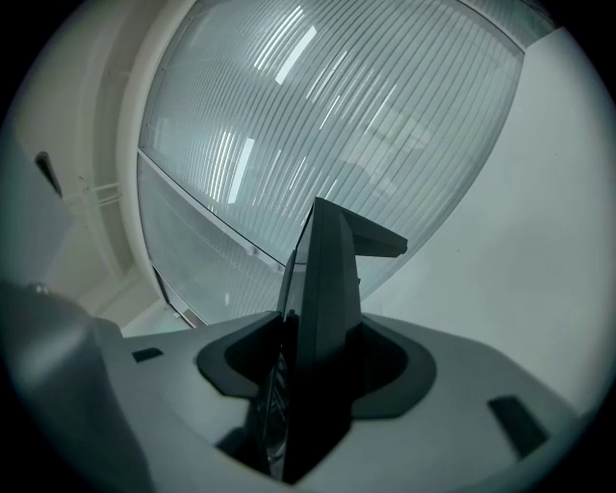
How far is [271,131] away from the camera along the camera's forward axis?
0.991ft

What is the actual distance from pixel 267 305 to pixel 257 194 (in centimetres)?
44.8

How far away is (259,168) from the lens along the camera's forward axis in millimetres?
351

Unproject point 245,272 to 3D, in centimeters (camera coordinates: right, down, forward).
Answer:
(-24.8, 10.8, 53.4)

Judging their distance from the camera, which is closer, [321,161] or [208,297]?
[321,161]

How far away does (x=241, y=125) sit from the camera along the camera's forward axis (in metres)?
0.312

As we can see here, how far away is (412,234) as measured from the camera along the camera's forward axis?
0.997ft

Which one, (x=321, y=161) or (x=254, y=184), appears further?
(x=254, y=184)

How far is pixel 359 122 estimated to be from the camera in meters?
0.244

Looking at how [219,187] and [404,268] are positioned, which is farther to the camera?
[219,187]

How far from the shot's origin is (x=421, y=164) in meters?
0.239

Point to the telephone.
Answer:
(327, 278)

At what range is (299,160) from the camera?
0.316 m

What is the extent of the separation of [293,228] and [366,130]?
29.6cm

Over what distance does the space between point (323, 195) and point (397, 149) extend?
0.192 m

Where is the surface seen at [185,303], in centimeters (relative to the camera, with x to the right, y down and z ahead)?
(-107.5, 51.4, 97.8)

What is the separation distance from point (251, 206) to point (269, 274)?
0.790ft

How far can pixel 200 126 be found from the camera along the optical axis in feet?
1.123
